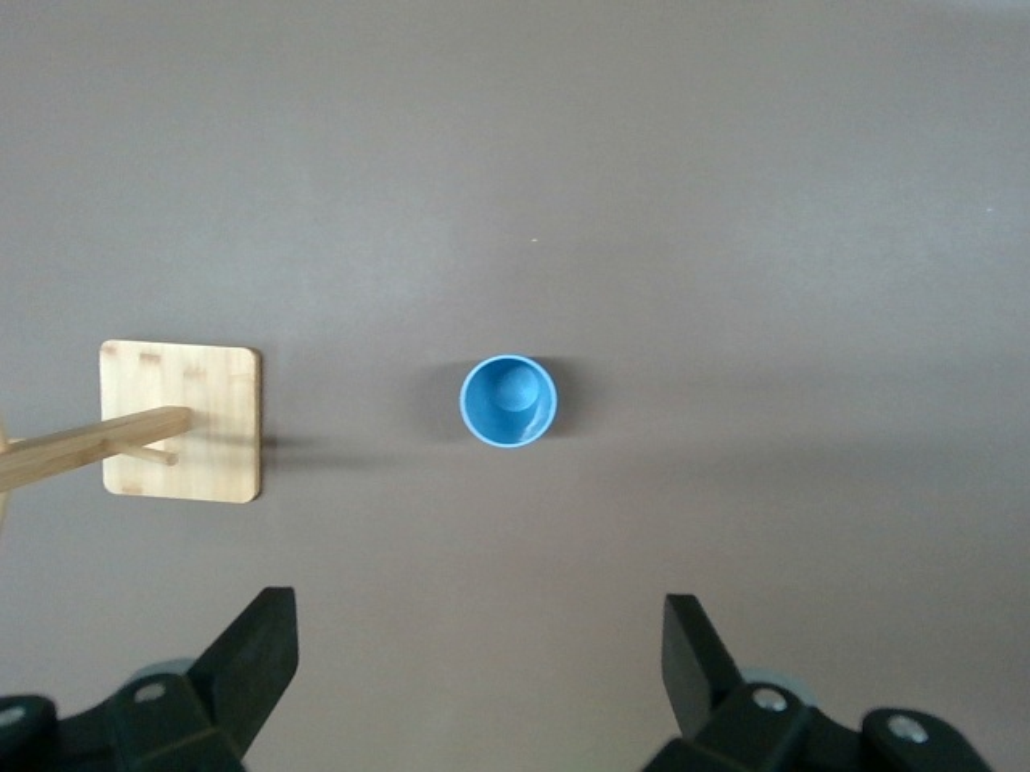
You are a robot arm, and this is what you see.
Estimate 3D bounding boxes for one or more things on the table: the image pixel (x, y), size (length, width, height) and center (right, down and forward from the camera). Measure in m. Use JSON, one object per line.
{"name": "blue cup", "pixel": [509, 401], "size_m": [0.086, 0.079, 0.062], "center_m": [-0.005, 0.012, 0.589]}

